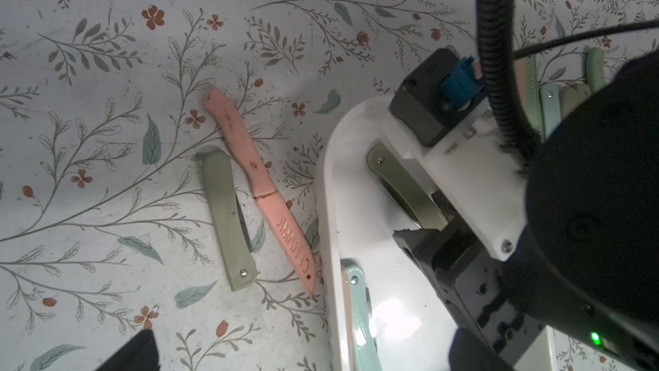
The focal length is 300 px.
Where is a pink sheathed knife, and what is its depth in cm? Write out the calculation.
Pixel: (218, 104)
Edges: (210, 89), (315, 280)
Size in pixels = √((315 - 210)² + (280 - 89)²) = 218 px
Real size ≈ 16.4 cm
Depth = focal length · real size / size in pixels = 300 · 16.4 / 218 = 22.6 cm
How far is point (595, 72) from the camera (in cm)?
32.8
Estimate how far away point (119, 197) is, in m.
0.218
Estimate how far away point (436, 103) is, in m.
0.141
